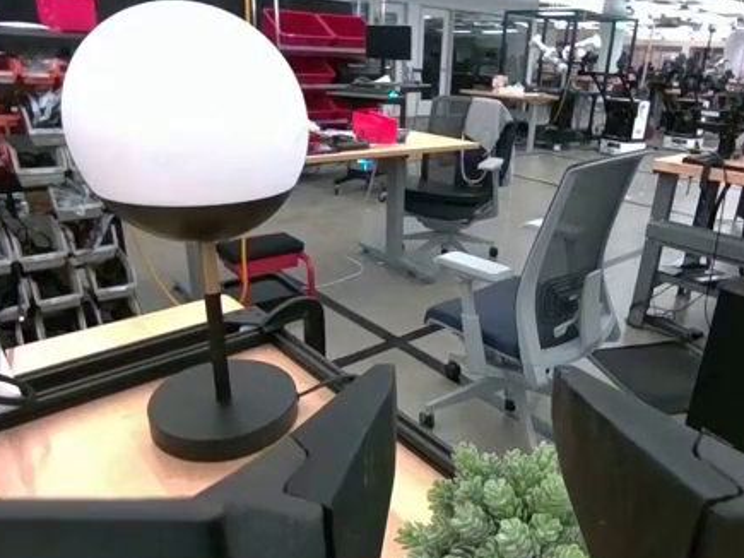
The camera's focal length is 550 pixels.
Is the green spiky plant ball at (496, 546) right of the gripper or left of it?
My answer: right.

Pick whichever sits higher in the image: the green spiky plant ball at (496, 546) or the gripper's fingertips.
In the image, the gripper's fingertips appear higher than the green spiky plant ball at (496, 546).

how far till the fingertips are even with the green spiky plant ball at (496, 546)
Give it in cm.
The green spiky plant ball at (496, 546): 13.3 cm.

